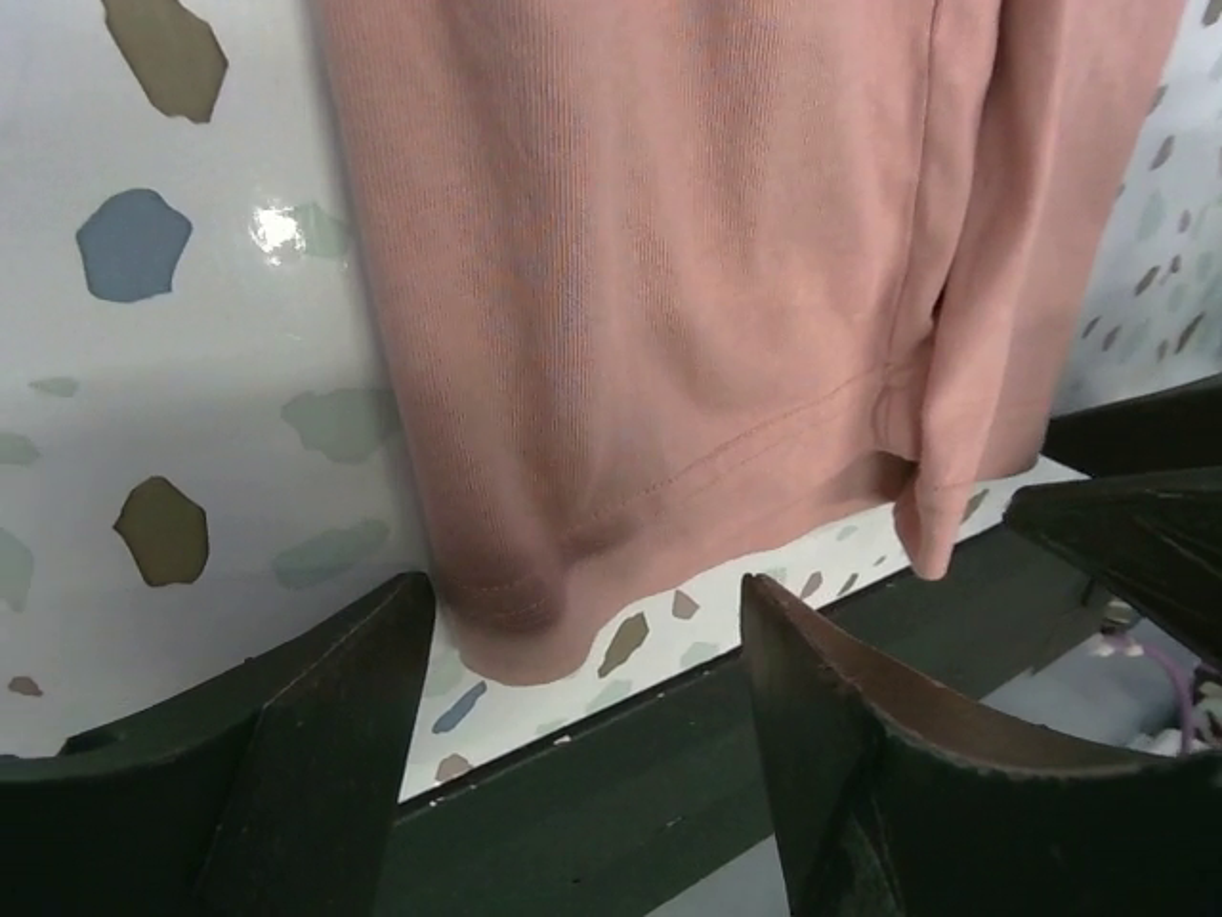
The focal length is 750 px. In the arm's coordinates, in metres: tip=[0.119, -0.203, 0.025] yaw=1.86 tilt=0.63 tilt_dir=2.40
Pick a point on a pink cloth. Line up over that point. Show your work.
Pink cloth: pixel (732, 268)
Spot straight below the gripper: (562, 565)
Offset right in the picture ≈ 0.048 m
Offset up in the picture ≈ 0.053 m
Picture right, in the arm's axes = (cos(yaw), sin(yaw)) = (cos(1.86), sin(1.86)) = (-0.285, 0.958)
Picture up, in the arm's axes = (-sin(yaw), cos(yaw)) = (-0.958, -0.285)
Move = offset right × picture right + offset up × picture up = 0.048 × (-0.285, 0.958) + 0.053 × (-0.958, -0.285) = (-0.064, 0.031) m
Goal = tip + move = (0.119, -0.203) + (-0.064, 0.031) = (0.055, -0.172) m
Distance to move = √((-0.064)² + 0.031²) = 0.071 m
Already lined up (within 0.02 m)? 0.071 ≥ 0.02, so no
